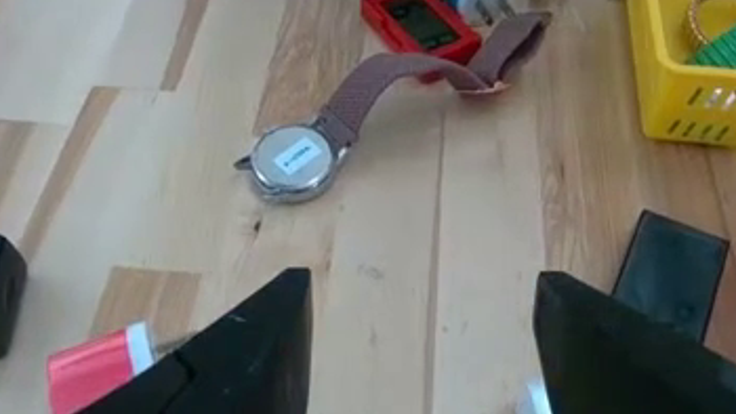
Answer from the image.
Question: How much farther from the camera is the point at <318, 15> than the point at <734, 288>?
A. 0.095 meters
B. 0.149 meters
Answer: A. 0.095 meters

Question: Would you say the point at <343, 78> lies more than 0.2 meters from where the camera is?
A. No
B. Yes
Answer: B. Yes

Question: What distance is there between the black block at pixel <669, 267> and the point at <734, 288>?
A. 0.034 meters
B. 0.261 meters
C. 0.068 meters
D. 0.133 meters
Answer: A. 0.034 meters

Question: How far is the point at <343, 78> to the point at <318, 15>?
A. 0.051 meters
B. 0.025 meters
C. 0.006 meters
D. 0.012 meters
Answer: A. 0.051 meters

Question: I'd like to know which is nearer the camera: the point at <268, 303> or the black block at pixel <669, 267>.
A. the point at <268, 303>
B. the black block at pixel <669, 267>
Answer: A. the point at <268, 303>

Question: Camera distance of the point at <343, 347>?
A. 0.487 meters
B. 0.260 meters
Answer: B. 0.260 meters

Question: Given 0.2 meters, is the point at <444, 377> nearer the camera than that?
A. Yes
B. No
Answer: B. No

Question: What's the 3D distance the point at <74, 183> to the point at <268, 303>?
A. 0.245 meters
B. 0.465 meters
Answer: A. 0.245 meters

